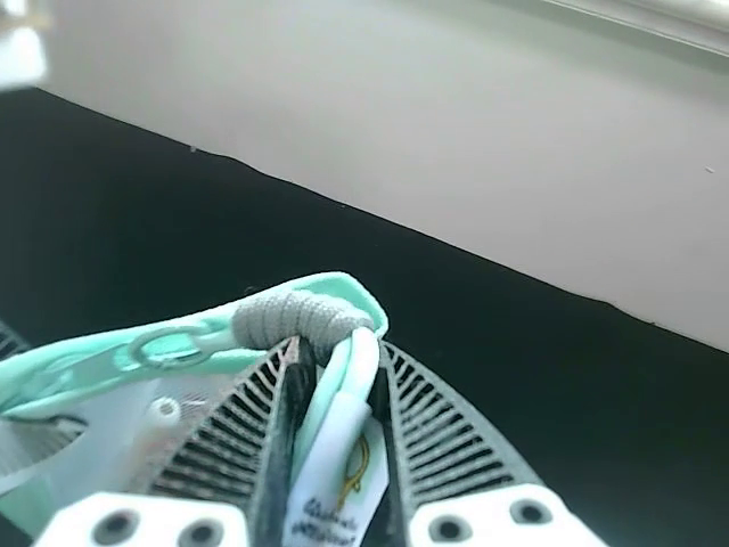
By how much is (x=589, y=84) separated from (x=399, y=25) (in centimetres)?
14.8

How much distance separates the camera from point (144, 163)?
1.813 feet

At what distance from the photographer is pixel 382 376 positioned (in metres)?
0.122

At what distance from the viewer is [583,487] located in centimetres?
36.0

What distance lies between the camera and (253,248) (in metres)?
0.483

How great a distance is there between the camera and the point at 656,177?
1.333ft

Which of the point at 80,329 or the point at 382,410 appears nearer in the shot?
the point at 382,410

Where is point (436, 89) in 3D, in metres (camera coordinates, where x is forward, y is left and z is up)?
(0.419, -0.049, 0.150)

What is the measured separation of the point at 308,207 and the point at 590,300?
30.0 centimetres

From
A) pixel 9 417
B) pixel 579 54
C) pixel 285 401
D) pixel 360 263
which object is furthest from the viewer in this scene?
pixel 360 263

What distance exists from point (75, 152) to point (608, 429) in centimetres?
57.8

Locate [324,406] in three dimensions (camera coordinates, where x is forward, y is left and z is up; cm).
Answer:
(12.1, 1.2, -3.1)

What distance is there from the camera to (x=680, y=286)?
0.466m

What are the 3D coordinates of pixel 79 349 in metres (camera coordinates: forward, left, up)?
(0.158, 0.091, -0.023)

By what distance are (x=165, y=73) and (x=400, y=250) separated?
28.6 centimetres

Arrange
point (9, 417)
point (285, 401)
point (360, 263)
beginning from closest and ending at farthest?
point (285, 401) → point (9, 417) → point (360, 263)

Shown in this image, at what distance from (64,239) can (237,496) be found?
0.454 metres

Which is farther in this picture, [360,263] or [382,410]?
[360,263]

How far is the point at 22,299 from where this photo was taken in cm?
40.2

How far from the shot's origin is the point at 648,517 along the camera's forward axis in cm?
35.0

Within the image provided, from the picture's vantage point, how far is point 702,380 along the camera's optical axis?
1.482 feet

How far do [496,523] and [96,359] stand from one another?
5.25 inches
